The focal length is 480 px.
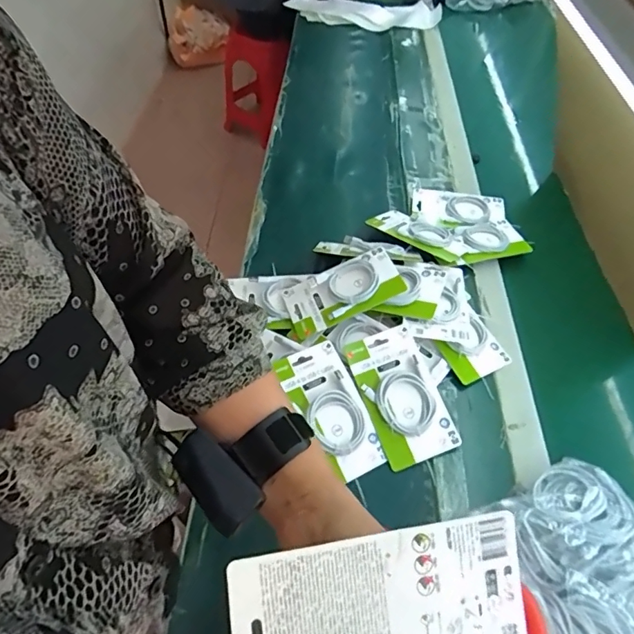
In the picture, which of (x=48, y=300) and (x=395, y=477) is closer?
(x=48, y=300)

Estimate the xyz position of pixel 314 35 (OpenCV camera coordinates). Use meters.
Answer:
(-0.006, -0.862, 1.444)

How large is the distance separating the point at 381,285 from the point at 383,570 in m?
0.485

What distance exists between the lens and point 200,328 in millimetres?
359

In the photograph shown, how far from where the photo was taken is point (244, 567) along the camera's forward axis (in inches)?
11.57

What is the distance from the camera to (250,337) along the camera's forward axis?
0.375 metres

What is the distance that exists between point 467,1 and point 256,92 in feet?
3.745

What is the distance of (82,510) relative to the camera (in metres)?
0.263

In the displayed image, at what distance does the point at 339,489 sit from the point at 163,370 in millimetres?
154

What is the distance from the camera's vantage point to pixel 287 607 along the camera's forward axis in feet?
0.968

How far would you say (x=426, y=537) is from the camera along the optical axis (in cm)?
30.5

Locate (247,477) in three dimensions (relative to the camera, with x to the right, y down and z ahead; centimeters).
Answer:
(-4.7, 10.9, 34.0)

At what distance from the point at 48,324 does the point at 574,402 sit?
3.642 ft

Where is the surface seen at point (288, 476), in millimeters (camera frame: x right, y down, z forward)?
(-20, 114, 353)

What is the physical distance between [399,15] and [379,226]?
1.008 m

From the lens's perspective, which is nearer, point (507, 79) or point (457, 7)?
point (457, 7)

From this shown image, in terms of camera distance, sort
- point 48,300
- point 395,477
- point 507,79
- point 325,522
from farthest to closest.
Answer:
point 507,79, point 395,477, point 325,522, point 48,300

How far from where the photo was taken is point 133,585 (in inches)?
11.48

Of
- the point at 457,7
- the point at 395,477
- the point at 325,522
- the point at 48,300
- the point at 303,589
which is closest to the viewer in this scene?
the point at 48,300

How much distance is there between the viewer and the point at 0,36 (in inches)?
8.16

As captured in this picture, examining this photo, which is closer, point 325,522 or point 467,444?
point 325,522

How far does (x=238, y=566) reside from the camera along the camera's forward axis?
0.294m

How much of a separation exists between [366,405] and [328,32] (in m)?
1.267
